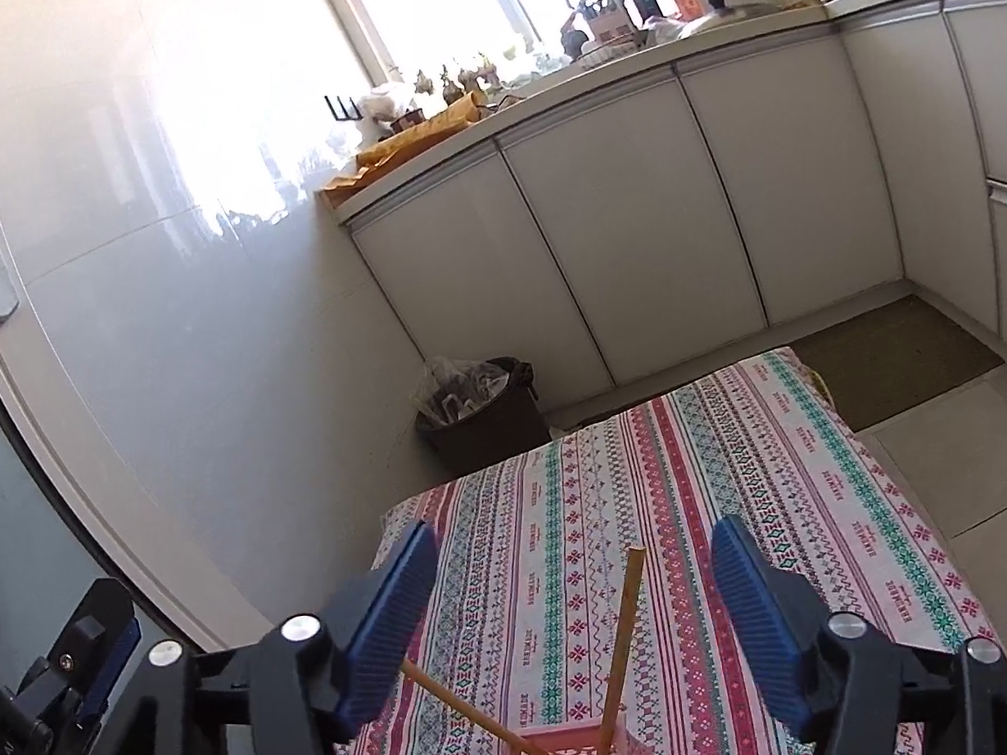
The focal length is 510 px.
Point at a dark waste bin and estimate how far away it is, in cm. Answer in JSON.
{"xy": [509, 426], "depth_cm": 100.5}
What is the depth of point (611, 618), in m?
0.418
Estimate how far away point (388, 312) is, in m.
1.118
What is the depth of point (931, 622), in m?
0.269
